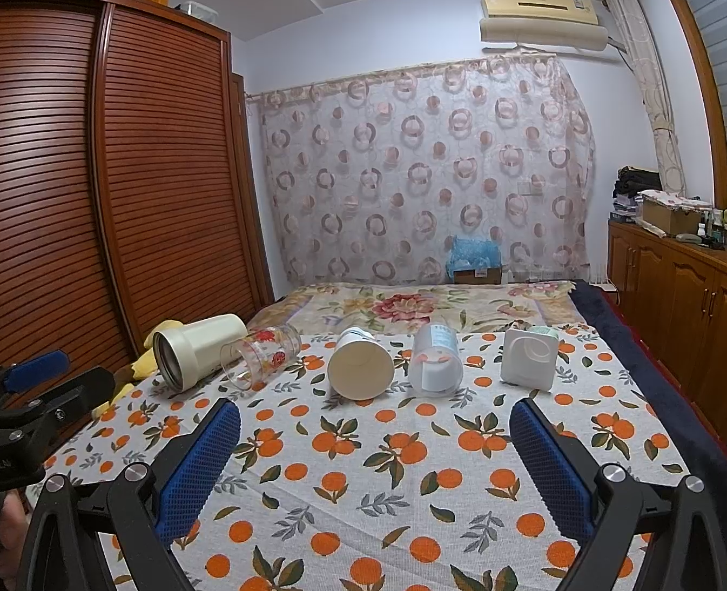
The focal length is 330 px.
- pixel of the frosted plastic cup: (x=435, y=360)
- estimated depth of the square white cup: 0.322 meters.
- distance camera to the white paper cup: 0.346 meters.
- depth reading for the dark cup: Not in the image.
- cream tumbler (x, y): (x=197, y=349)
